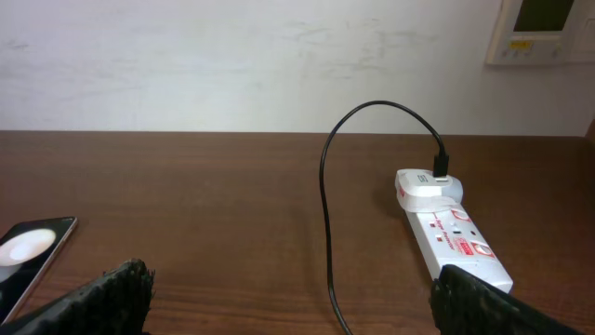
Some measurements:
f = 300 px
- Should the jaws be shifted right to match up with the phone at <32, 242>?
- no
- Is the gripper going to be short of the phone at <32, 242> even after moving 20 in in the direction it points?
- no
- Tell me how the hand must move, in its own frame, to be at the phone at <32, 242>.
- left by 12.0 in, down by 6.0 in and forward by 8.0 in
